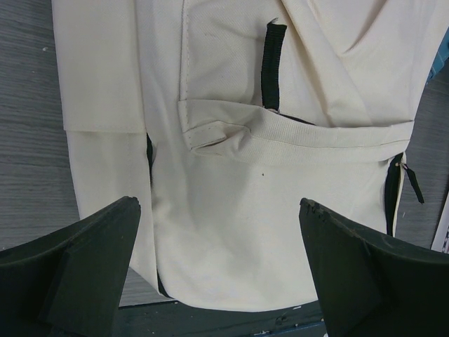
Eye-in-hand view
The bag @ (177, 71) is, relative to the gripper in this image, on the left.
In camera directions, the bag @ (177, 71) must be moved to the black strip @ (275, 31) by 2.3 in to the right, 0.7 in up and 0.7 in back.
